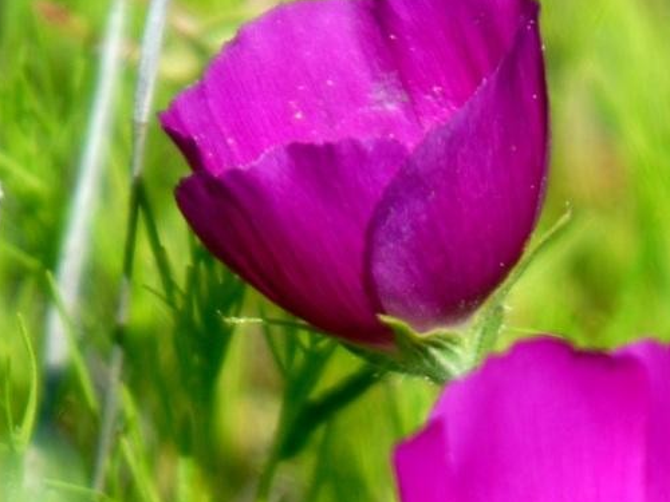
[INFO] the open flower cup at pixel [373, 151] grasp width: 1.7 inches.
